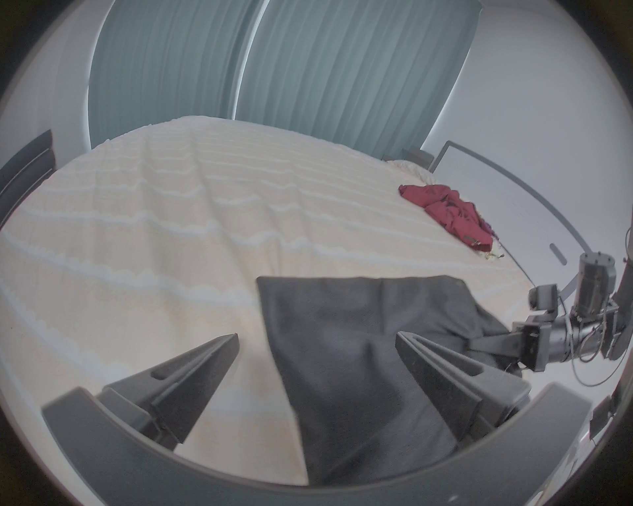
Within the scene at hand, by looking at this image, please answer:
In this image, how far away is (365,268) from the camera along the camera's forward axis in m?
0.201

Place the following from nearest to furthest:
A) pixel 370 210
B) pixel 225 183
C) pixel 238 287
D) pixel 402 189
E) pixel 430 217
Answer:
pixel 238 287
pixel 225 183
pixel 370 210
pixel 430 217
pixel 402 189

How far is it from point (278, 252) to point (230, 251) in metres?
0.048

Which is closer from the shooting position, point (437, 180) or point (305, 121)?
point (437, 180)

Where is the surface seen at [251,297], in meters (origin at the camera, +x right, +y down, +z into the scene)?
(-0.052, 0.037, 0.131)

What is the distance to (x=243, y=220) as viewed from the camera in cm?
19.5

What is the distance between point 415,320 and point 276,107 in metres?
1.537

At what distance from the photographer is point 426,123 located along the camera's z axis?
4.159 ft

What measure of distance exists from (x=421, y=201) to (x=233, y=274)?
60.9 centimetres

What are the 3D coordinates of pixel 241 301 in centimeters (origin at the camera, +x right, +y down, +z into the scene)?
(-5.9, 3.8, 12.6)

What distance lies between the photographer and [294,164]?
0.411 m

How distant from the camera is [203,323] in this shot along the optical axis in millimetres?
103

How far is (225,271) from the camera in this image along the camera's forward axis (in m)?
0.140

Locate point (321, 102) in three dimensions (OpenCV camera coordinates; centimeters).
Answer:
(4.4, -117.8, 107.1)

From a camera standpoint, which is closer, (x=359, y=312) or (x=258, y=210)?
(x=359, y=312)

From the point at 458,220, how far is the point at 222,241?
0.596 m

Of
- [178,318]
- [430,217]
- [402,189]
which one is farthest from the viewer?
[402,189]

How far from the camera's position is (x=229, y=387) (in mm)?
80

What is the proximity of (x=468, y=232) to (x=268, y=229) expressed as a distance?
0.549m

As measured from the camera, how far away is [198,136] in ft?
1.362

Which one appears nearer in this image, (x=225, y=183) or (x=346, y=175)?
(x=225, y=183)

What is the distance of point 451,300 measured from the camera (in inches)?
7.17

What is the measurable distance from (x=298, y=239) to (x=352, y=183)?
0.318 m
